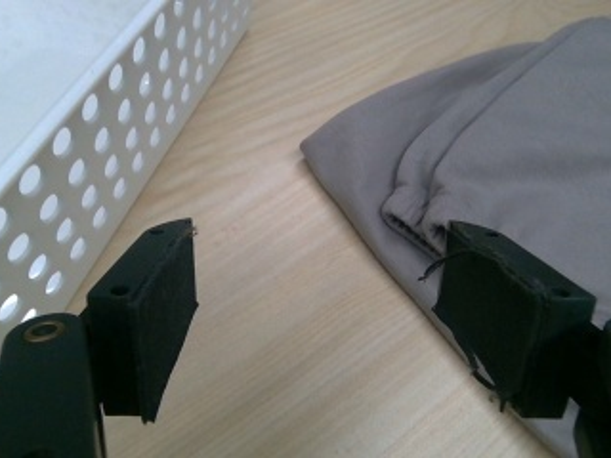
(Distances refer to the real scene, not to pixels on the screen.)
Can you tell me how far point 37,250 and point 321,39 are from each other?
213mm

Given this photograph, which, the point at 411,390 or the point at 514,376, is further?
the point at 411,390

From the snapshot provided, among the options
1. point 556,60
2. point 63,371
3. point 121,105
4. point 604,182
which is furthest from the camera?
point 556,60

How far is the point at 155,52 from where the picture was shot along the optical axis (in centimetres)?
15.1

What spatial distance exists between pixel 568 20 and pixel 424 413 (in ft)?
1.020

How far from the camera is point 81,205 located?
14.0 cm

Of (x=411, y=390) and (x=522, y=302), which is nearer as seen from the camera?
(x=522, y=302)

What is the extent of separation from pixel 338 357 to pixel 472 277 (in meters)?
0.095

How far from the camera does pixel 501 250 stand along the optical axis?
87 mm

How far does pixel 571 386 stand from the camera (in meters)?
0.073

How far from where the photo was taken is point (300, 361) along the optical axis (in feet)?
0.553

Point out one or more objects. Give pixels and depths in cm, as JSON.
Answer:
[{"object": "grey cloth", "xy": [539, 134], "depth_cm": 21.8}]

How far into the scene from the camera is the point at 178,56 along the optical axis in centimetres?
17.1

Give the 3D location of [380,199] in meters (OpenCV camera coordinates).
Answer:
(0.035, -0.014, 0.199)

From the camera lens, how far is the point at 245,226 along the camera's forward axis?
7.62 inches

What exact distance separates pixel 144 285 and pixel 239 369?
0.333ft

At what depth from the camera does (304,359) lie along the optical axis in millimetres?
169

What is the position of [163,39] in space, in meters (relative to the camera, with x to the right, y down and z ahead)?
(-0.054, -0.071, 0.153)
